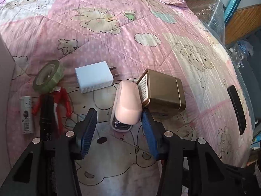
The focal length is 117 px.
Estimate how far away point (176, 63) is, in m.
0.224
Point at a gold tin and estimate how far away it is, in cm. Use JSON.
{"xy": [163, 94], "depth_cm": 11.8}
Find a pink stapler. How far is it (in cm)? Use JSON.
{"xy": [127, 104], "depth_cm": 11.1}
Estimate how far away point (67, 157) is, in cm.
5.4
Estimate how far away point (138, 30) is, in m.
0.247
